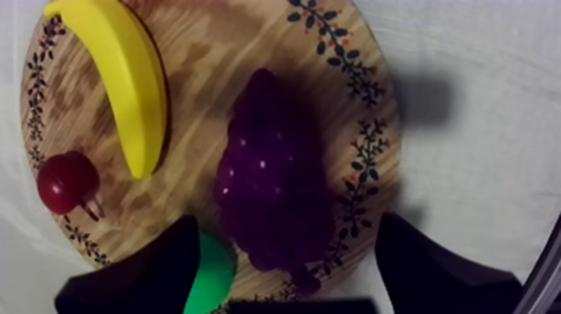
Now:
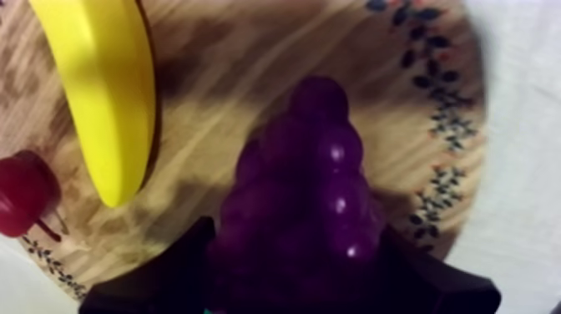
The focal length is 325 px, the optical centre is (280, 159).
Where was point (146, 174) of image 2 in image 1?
[162, 155]
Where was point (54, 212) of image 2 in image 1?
[94, 199]
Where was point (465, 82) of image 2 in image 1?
[365, 55]
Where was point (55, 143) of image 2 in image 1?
[96, 141]
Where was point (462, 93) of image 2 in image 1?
[365, 64]
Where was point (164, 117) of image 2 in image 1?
[173, 111]
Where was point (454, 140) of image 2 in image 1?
[369, 99]
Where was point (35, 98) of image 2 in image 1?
[80, 110]
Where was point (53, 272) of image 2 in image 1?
[90, 254]
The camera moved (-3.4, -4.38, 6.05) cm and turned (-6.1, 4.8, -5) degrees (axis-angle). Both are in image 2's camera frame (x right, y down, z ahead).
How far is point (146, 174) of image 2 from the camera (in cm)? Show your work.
Match in image 1: (162, 155)
Lens distortion: too large to triangulate
Depth ≈ 16.1 cm
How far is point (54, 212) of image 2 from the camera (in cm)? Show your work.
Match in image 1: (94, 199)
Lens distortion: too large to triangulate
Depth ≈ 18.4 cm
